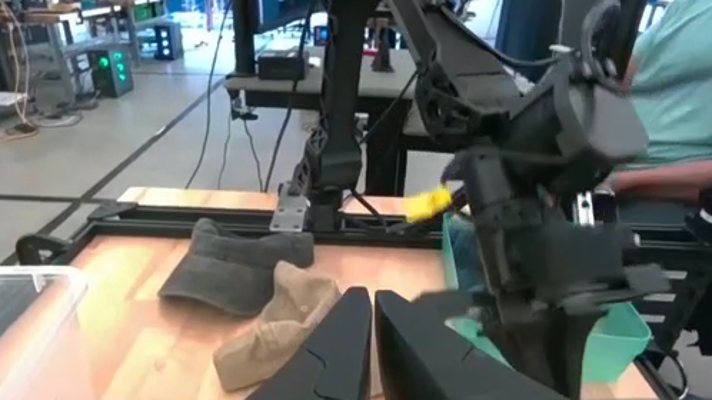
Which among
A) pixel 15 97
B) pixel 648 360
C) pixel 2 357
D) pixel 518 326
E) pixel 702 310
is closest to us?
pixel 518 326

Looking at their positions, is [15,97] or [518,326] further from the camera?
[15,97]

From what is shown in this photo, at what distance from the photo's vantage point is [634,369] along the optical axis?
1.704 feet

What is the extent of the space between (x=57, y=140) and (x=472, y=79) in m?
3.98

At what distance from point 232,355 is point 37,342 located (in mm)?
180

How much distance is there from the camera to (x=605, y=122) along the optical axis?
0.30m

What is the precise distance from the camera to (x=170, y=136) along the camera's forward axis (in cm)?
364.5

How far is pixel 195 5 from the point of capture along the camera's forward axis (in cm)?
499.5

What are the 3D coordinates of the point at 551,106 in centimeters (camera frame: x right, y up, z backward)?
(12.5, 6.0, -31.0)

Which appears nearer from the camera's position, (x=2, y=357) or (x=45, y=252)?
(x=2, y=357)

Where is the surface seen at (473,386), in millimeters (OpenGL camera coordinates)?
(16, -25, -62)

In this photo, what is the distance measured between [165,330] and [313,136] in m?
0.33

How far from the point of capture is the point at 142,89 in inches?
192.99

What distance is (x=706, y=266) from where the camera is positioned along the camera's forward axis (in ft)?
2.40

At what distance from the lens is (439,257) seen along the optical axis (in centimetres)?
70.1

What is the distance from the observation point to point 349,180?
0.69m

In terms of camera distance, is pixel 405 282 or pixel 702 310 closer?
pixel 405 282

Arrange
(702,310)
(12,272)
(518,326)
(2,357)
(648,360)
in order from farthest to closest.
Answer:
1. (702,310)
2. (648,360)
3. (2,357)
4. (12,272)
5. (518,326)

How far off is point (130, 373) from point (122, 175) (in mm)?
2852

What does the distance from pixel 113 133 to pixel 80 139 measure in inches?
10.08

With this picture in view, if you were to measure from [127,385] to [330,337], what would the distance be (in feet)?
1.53

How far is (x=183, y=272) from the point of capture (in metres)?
0.57

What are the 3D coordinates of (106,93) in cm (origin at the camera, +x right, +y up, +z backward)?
(-254.2, 108.4, -455.8)
